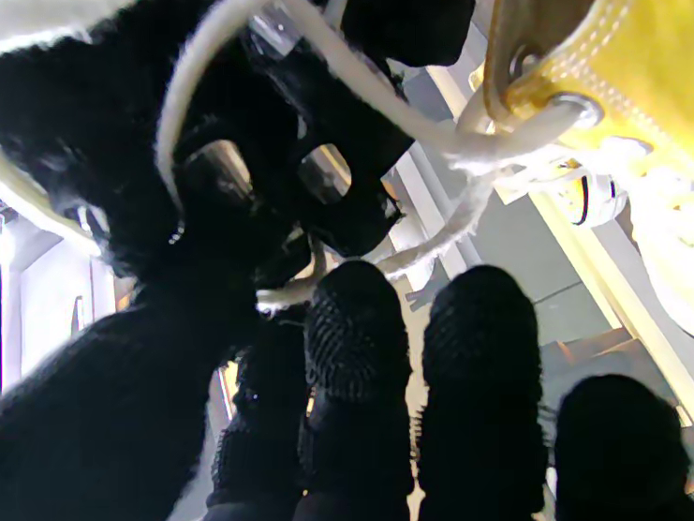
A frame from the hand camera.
How far is the point at (577,316) from where the picture was taken?

~0.526 metres

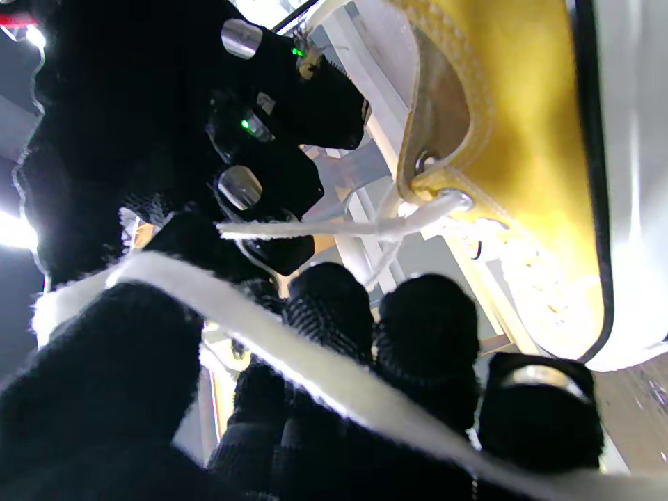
How far is the point at (101,133) from where the picture was taken?

~0.126 metres

